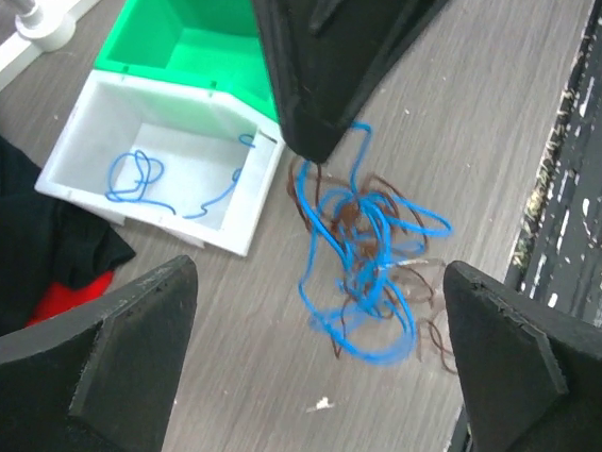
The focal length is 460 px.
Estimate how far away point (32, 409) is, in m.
0.07
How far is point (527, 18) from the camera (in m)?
0.44
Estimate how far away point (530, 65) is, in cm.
42.7
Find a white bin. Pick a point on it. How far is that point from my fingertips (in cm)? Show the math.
Where the fingertips would meet: pixel (318, 267), depth: about 14.9 cm
White bin: pixel (196, 130), depth: about 44.7 cm
Forward = object depth - fingertip depth = 44.7 - 14.9 = 29.8 cm
Right of the fingertips: about -12.4 cm
Down from the fingertips: about -9.8 cm
Total distance = sqrt(forward^2 + right^2 + down^2) = sqrt(29.8^2 + (-12.4)^2 + (-9.8)^2) = 33.7 cm
